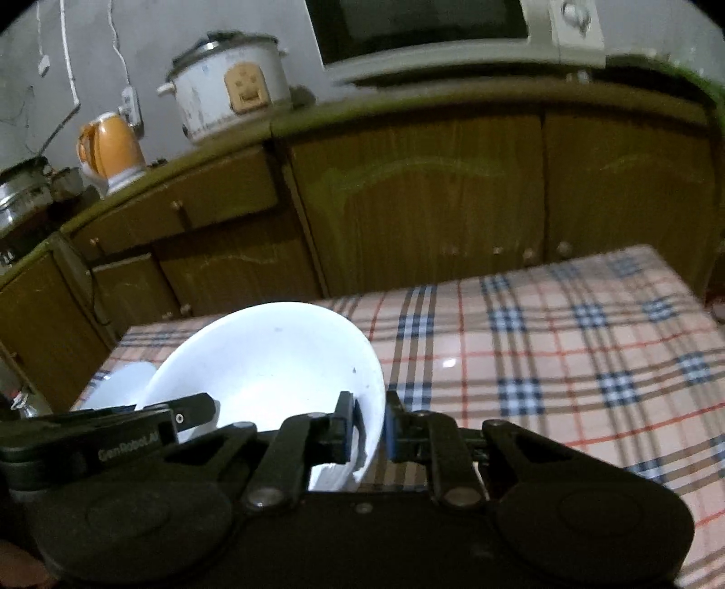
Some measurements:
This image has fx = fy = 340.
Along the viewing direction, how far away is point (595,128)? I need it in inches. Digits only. 13.0
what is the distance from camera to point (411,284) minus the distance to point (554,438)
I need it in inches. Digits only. 12.7
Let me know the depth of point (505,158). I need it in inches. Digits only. 15.7
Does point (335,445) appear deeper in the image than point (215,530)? yes
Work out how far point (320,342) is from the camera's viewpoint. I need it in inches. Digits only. 7.1
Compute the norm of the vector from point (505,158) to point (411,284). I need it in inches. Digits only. 10.0
